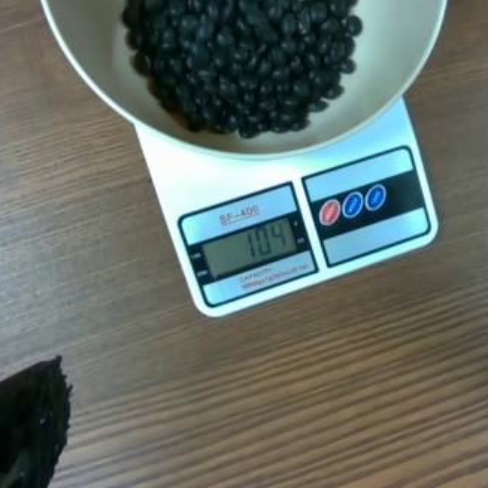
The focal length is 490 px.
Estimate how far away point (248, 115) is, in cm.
24.7
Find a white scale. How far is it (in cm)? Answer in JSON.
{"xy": [284, 221], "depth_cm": 28.0}
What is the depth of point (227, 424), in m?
0.295
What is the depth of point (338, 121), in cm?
23.7
